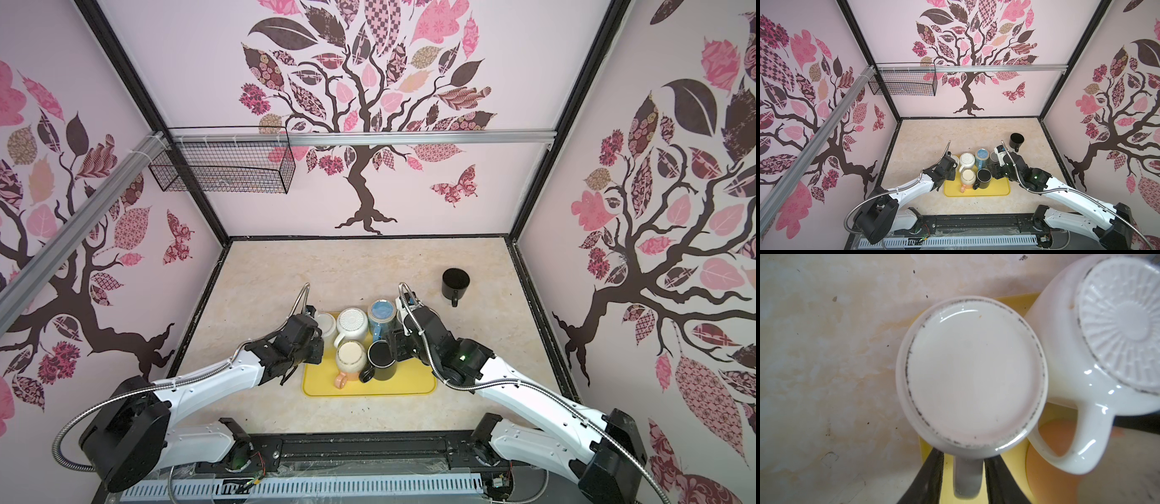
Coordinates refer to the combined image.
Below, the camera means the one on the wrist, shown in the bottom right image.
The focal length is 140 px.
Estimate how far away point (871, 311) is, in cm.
15.6
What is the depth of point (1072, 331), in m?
0.07
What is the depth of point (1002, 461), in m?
0.08
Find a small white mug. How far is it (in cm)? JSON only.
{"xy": [971, 370], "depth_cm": 7.1}
